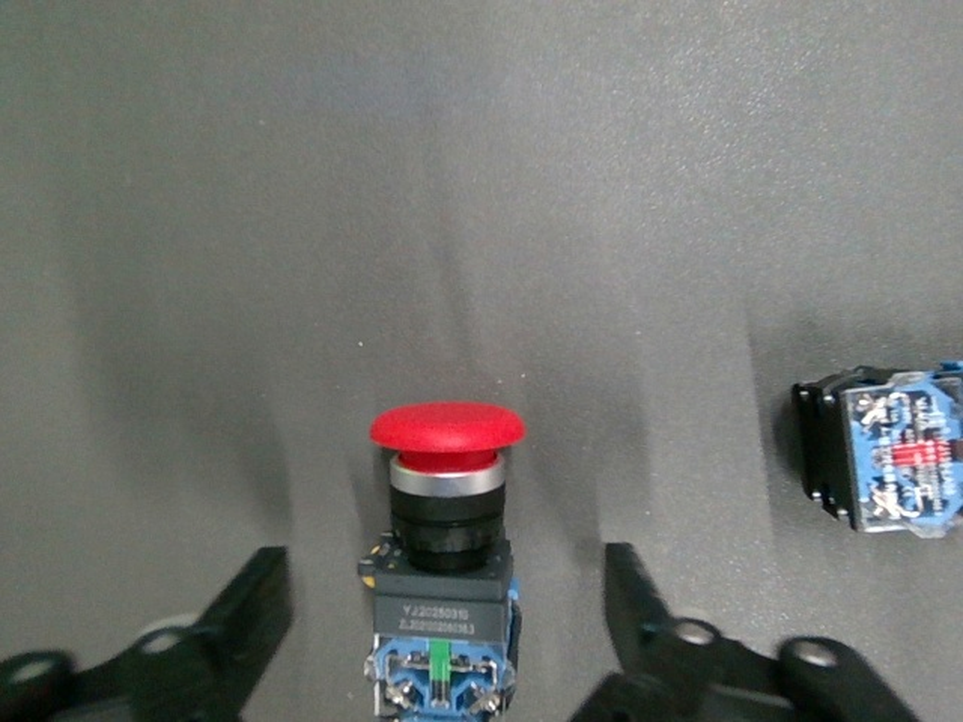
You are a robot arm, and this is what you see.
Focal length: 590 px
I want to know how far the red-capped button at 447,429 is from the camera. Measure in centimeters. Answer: About 13.6 cm
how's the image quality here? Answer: a bit soft and grainy
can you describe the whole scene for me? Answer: it's a view down onto a plain grey surface with some soft shadows. a push button with a red mushroom cap and a blue and black body lies near the bottom middle, between two black gripper fingers. another black and blue component with a clear cover and a red piece inside is partly cut off at the right edge.
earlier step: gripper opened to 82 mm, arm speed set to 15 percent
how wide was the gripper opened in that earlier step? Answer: 82 mm
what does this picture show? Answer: a red mushroom-head push button switch sits between two black gripper fingers on a grey surface, with a black and blue electrical part off to the right.
